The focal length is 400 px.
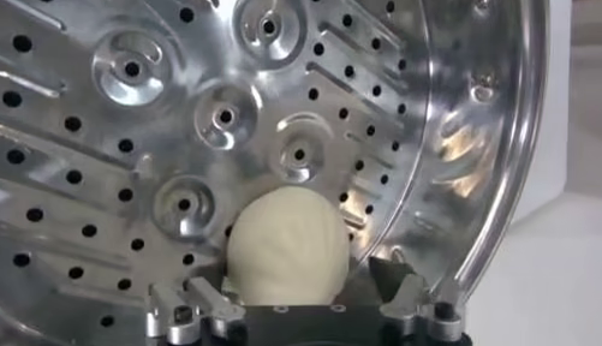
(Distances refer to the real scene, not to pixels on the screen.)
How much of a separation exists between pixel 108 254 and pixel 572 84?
1215mm

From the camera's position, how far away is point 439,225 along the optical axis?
257mm

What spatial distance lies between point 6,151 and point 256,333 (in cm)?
13.0

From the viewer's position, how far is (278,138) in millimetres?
226

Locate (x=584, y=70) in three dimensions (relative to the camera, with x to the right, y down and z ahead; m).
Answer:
(0.792, -0.287, 1.145)

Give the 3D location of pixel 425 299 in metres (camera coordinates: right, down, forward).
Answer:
(0.053, 0.054, 0.171)

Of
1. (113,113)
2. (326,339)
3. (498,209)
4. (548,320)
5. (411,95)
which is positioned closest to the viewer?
(326,339)

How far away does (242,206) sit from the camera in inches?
8.93

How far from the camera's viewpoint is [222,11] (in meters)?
0.192

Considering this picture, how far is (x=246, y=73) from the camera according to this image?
0.677 ft

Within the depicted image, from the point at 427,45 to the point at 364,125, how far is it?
2.54 inches

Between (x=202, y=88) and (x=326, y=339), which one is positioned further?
(x=202, y=88)

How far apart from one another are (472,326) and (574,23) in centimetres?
100.3

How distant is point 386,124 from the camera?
258mm

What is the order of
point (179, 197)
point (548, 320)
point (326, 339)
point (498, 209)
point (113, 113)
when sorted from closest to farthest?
point (326, 339) < point (113, 113) < point (179, 197) < point (498, 209) < point (548, 320)

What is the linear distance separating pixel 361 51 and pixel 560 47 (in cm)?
47.0

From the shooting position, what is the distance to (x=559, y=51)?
56.3 centimetres

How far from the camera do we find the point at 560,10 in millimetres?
544

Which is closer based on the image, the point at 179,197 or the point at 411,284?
the point at 411,284

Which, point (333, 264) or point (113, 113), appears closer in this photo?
point (113, 113)

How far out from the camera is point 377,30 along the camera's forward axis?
23.8 cm

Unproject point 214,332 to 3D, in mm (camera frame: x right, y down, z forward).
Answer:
(-33, 61, 150)

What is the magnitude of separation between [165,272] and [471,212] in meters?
0.188
